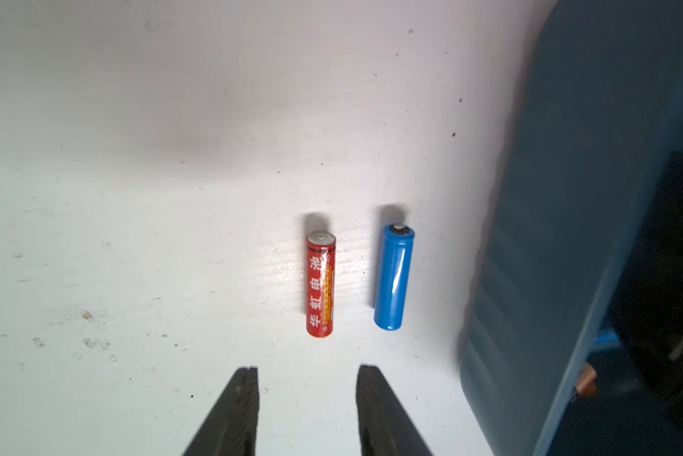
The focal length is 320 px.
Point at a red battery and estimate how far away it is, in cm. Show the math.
Position in the image: (320, 240)
Opposite edges: (318, 337), (321, 231)
Size in the image = sqrt((321 - 318)^2 + (337 - 231)^2) = 106 px
Physical size ≈ 4.8 cm
Depth = focal length * physical size / size in the image = 320 * 4.8 / 106 = 14.5 cm
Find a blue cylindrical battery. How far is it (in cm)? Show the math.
Position in the image: (397, 232)
Opposite edges: (385, 329), (399, 224)
Size in the image = sqrt((399 - 385)^2 + (329 - 224)^2) = 106 px
Physical size ≈ 5.0 cm
Depth = focal length * physical size / size in the image = 320 * 5.0 / 106 = 15.1 cm
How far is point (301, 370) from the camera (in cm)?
17.6
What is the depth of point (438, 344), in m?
0.180
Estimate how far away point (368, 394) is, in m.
0.081
